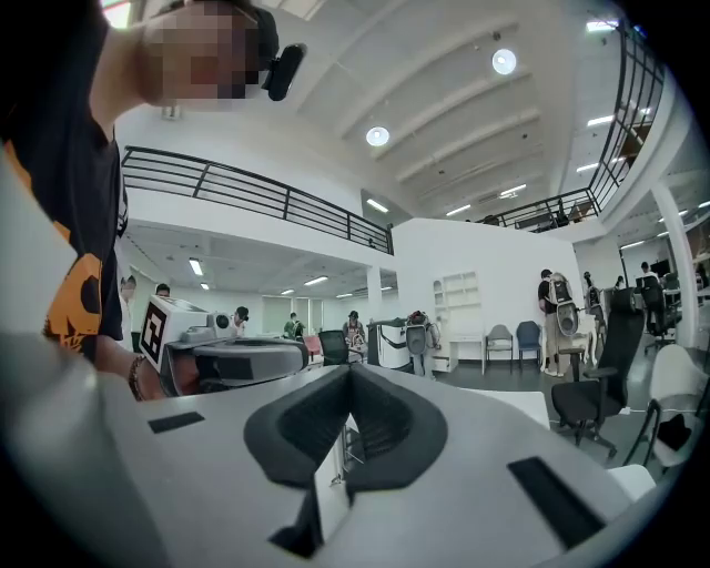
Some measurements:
Q: What's the camera depth reading for the point at <507, 282>? A rough figure will do.
A: About 8ft.
Q: Which is the more faraway one, the point at <421, 274> or the point at <417, 321>?
A: The point at <421, 274>.
Q: Need depth of the point at <480, 334> from the camera. A rough figure will do.
A: About 8ft.
Q: Quick one: the point at <304, 153> or the point at <279, 373>, which is farther out from the camera?
A: The point at <304, 153>.
Q: Looking at this photo, what's the depth of the point at <480, 301>? A rough figure will do.
A: About 9ft.
